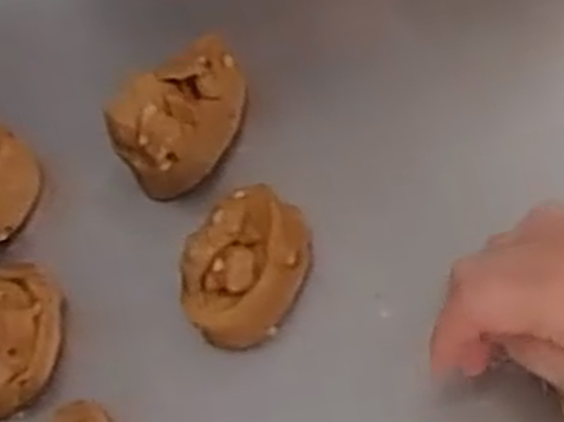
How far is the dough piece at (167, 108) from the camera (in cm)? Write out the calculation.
Endpoints: (116, 152), (245, 78)
Real size ≈ 6.8 cm
Size in the image = √((245 − 116)² + (152 − 78)²) = 149 px
Focal length ≈ 1010 px
Depth = focal length × real size / size in the image = 1010 × 6.8 / 149 = 46.1 cm
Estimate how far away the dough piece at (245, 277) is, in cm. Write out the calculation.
Endpoints: (245, 187), (245, 350)
Real size ≈ 7.1 cm
Size in the image = 350 − 187 = 163 px
Depth = focal length × real size / size in the image = 1010 × 7.1 / 163 = 44.0 cm
